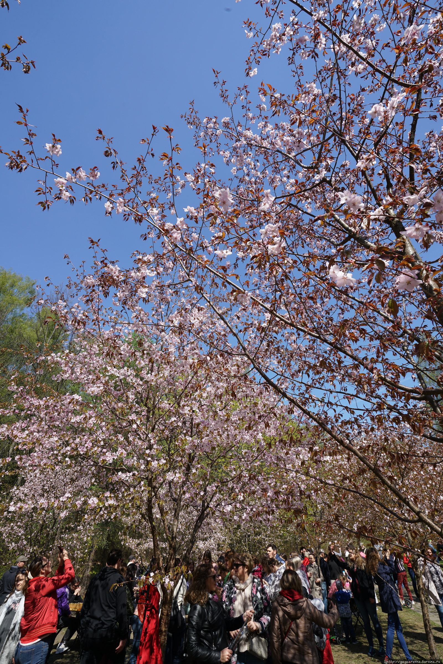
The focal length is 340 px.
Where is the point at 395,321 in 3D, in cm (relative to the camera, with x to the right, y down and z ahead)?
(137, -8, 268)

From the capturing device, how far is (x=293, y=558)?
14.6 feet

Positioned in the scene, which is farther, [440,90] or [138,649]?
[138,649]

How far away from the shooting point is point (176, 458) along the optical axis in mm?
5883

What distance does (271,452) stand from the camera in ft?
23.5

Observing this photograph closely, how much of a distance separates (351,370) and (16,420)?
17.5 metres

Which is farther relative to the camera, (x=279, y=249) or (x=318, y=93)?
(x=318, y=93)

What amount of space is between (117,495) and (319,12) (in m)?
7.16

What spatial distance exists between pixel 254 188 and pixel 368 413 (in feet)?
13.7

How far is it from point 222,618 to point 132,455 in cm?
332

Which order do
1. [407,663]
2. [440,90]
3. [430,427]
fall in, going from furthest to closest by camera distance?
[407,663]
[440,90]
[430,427]

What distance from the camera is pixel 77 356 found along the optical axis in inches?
338

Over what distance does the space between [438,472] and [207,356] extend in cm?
548

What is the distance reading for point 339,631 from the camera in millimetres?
8133

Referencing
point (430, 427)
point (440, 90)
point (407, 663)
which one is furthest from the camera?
point (407, 663)

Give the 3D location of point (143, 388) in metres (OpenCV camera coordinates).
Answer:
(-1.52, 1.10, 6.62)

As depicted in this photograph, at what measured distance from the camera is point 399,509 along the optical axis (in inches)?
226

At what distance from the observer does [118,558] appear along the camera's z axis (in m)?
4.31

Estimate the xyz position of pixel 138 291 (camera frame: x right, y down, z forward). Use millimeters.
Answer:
(-1383, -674, 5676)

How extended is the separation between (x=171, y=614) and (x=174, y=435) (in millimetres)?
2724

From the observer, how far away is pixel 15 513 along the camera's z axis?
13.5 m

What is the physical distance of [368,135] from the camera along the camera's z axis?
3.42 metres

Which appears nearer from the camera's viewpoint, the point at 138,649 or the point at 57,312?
the point at 138,649
